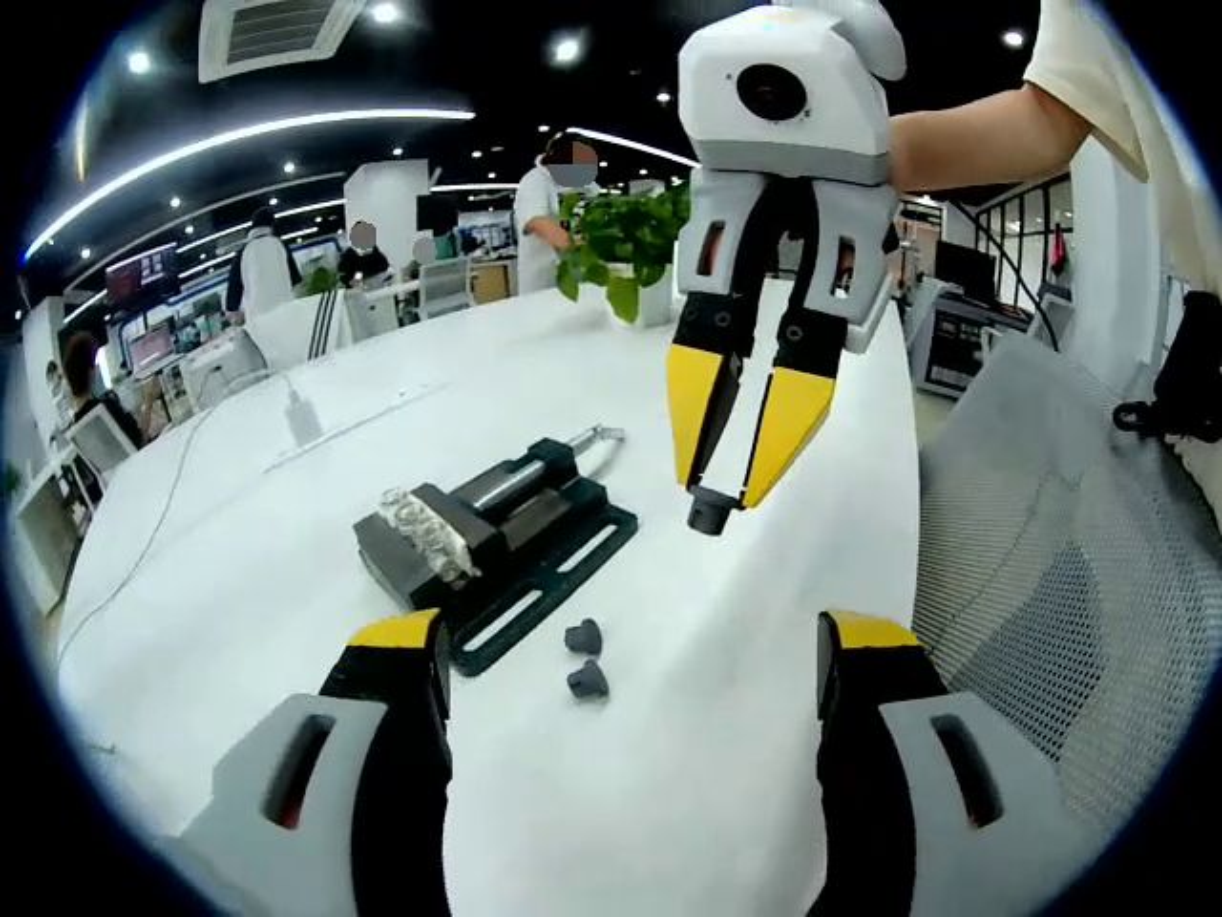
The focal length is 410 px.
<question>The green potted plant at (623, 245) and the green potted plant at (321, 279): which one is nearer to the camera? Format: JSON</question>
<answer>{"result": "green potted plant at (623, 245)"}</answer>
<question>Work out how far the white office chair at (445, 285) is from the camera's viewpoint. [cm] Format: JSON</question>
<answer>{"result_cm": 281.7}</answer>
